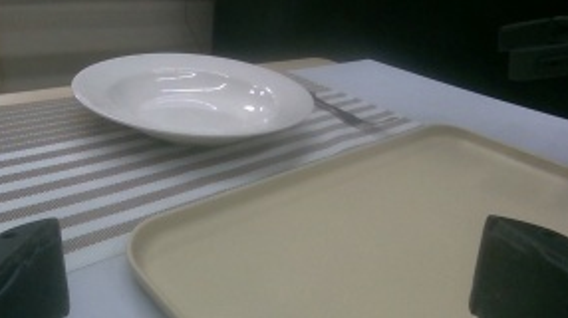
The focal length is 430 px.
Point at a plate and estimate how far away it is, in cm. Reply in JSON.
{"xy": [199, 100], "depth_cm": 43.8}
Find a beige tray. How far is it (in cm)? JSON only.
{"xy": [306, 271], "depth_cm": 23.7}
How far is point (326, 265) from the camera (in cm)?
24.3
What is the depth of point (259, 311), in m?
0.208
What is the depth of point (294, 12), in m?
1.281
